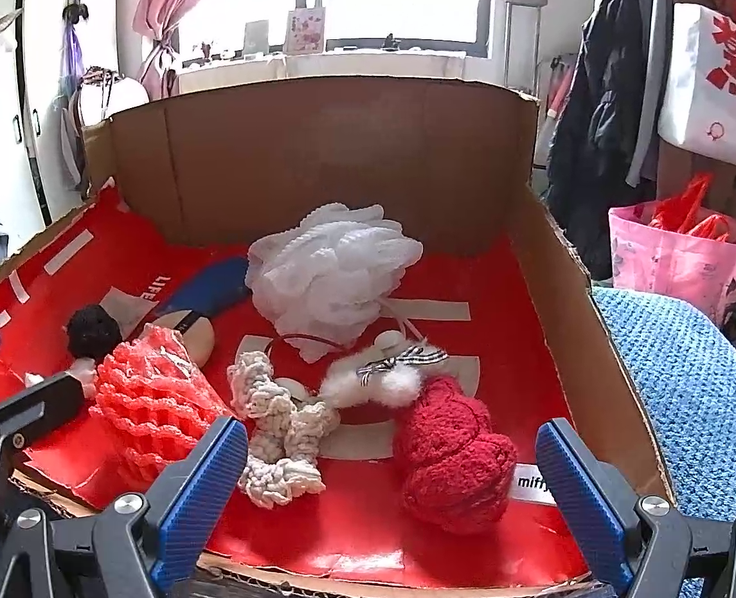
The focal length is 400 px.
Q1. Estimate the true distance between pixel (288, 170) and pixel (650, 513).
A1. 30.0cm

Q2. Which of the two, pixel (253, 397) or pixel (350, 276), is further from the camera?
A2. pixel (350, 276)

Q3. Which is more close to camera, pixel (650, 513) or pixel (288, 170)?
A3. pixel (650, 513)

Q4. how far away is pixel (253, 397) from pixel (350, 276)
A4. 7.4cm

Q5. Relative to the camera, is pixel (154, 488) nearer than pixel (459, 244)?
A5. yes

Q6. What depth would a depth sensor at the camera report for pixel (393, 35)?
A6. 144.1cm

